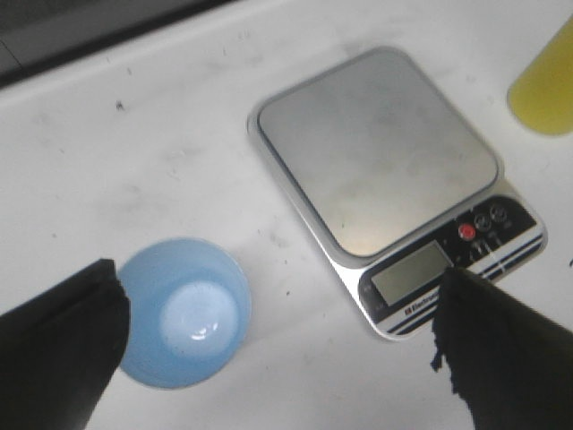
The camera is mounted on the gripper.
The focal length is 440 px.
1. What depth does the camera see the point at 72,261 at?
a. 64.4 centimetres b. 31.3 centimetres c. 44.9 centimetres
b
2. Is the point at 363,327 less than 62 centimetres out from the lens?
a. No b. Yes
b
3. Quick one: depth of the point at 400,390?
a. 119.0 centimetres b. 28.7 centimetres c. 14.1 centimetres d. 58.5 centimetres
b
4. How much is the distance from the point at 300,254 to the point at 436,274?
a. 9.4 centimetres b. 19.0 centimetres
a
